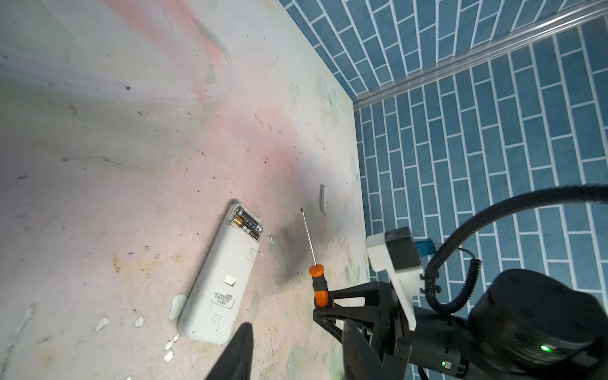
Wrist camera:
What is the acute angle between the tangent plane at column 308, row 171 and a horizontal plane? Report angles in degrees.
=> 0°
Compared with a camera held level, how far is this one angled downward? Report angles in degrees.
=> 30°
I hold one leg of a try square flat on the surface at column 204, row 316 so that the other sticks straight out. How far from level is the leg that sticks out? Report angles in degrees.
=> 87°
